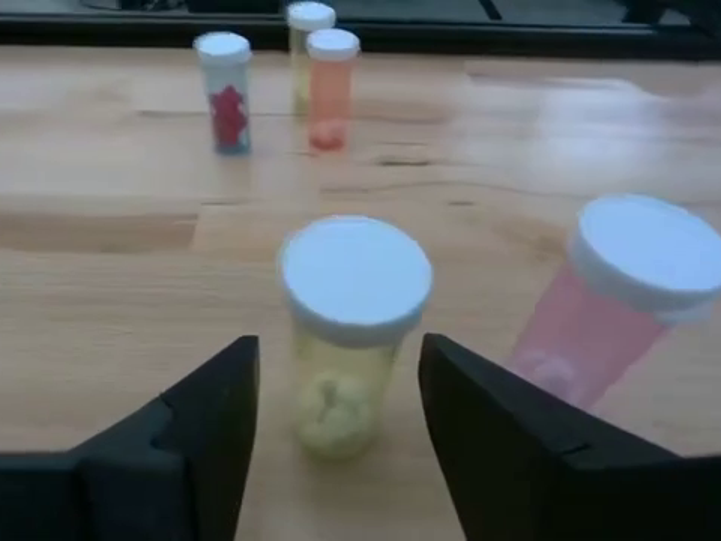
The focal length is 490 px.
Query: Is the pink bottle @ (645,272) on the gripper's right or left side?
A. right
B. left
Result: A.
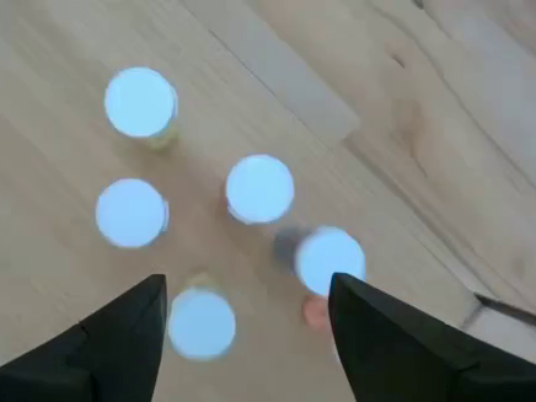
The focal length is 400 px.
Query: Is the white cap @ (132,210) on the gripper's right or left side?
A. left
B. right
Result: A.
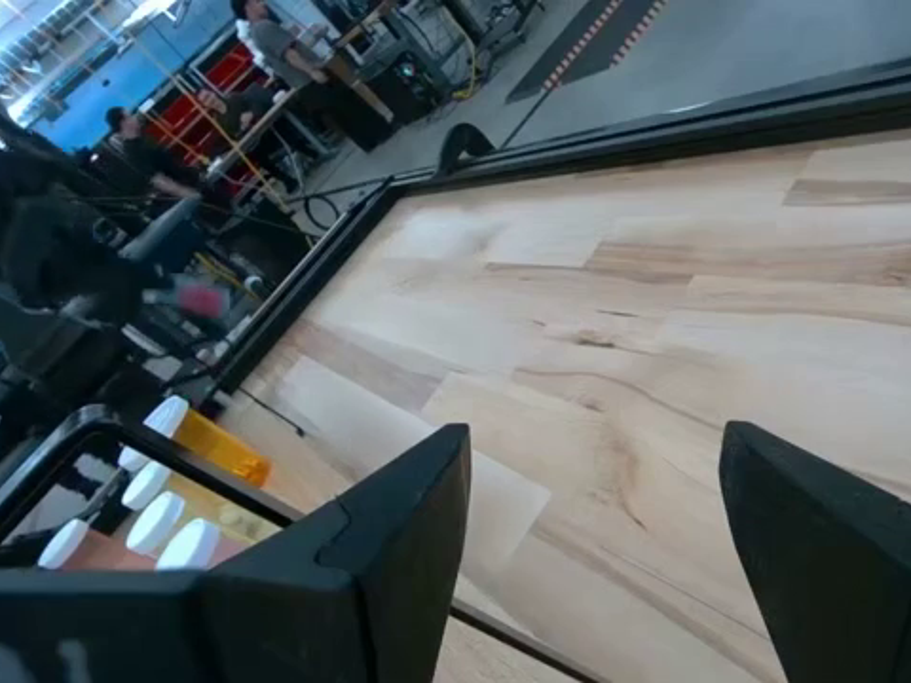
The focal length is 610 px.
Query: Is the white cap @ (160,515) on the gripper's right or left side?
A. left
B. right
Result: A.
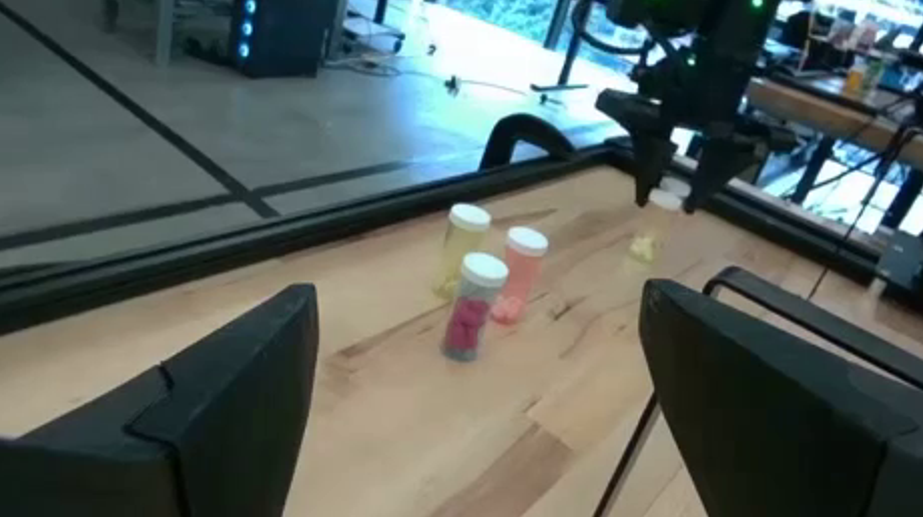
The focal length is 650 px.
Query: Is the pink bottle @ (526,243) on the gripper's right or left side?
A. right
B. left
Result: A.
